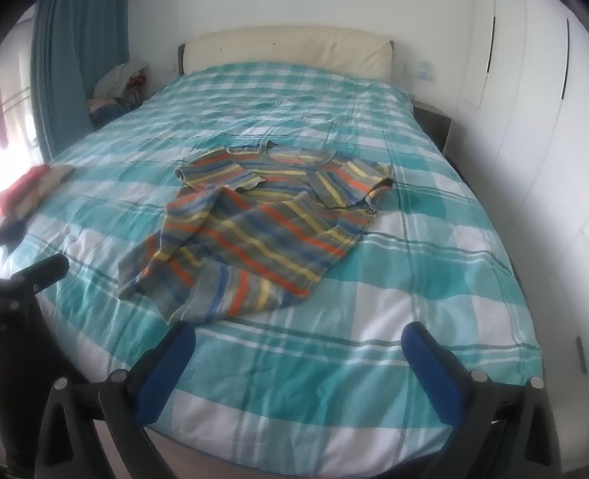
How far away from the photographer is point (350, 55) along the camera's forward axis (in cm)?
129.8

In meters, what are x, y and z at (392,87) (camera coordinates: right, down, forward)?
(0.633, -1.000, 1.267)

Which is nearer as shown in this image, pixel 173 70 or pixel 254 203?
pixel 254 203

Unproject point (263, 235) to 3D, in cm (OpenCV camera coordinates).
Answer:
(-4.3, -0.6, 33.5)

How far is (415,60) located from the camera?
1.322m

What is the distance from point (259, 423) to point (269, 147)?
1.852 ft

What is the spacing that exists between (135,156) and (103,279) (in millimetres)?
487

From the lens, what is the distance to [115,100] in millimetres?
1517

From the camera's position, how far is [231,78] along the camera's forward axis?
1364mm

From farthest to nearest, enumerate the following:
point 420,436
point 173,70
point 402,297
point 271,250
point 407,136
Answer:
1. point 173,70
2. point 407,136
3. point 271,250
4. point 402,297
5. point 420,436

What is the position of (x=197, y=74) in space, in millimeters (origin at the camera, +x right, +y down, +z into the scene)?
(-749, -1289, 1455)

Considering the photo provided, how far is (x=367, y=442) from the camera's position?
16.7 cm

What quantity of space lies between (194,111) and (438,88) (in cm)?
178.0

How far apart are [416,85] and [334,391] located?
208.3 centimetres

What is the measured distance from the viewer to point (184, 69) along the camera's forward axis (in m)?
1.546

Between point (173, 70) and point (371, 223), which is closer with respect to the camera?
point (371, 223)

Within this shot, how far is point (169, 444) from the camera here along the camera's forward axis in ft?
0.533

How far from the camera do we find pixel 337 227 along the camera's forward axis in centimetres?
35.5

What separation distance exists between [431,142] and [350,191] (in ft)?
1.824

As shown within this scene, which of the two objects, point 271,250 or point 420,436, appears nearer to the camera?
point 420,436

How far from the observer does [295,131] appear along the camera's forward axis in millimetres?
650

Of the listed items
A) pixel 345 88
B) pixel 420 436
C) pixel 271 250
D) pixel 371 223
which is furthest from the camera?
pixel 345 88

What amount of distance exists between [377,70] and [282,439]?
188.4 centimetres
